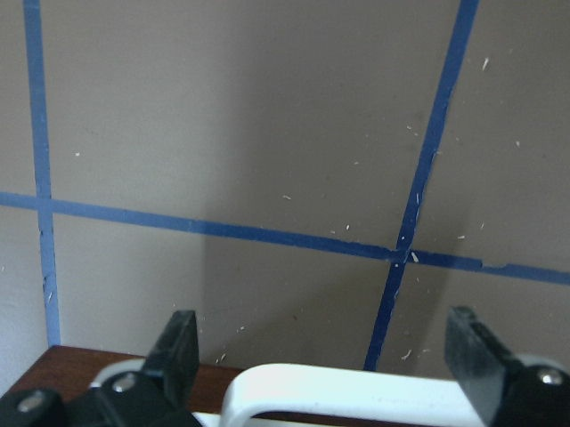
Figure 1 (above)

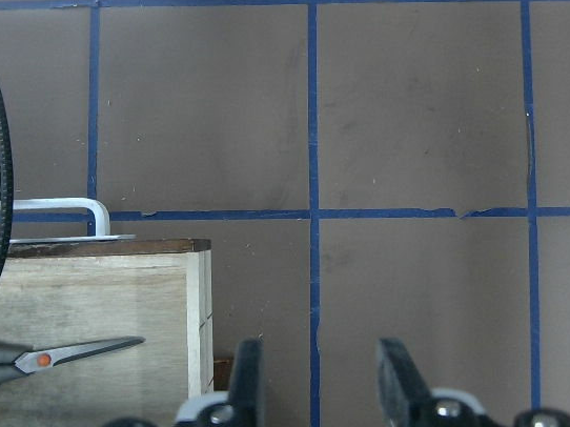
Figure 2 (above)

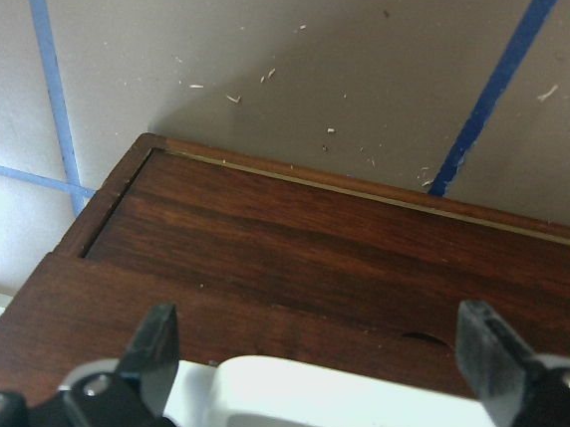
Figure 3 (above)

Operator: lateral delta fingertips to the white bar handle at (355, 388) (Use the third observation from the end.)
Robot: Right 1.3 cm
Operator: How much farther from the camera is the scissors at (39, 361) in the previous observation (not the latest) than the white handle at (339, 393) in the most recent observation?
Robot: 20.4 cm
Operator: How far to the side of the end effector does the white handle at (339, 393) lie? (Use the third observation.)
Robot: Right 0.8 cm
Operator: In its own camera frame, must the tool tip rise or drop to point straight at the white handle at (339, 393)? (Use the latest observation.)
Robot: Down
